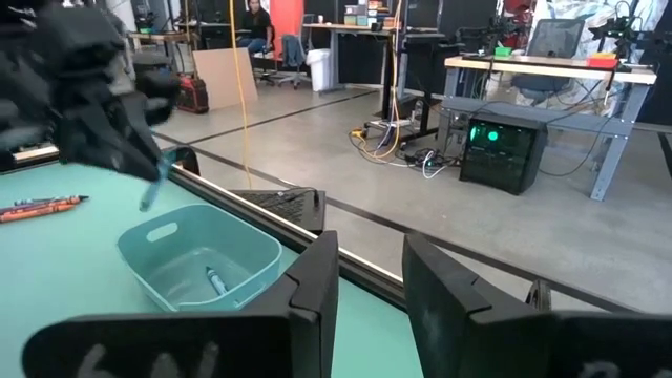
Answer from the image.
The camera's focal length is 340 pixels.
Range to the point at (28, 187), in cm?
53 cm, roughly.
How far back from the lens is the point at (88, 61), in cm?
About 27 cm.
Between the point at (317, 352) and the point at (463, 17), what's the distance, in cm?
324 cm
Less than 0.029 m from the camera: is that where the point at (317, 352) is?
no
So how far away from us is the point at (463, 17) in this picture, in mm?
Depth: 2779 mm.
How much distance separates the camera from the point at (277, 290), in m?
Estimated at 0.07 m.
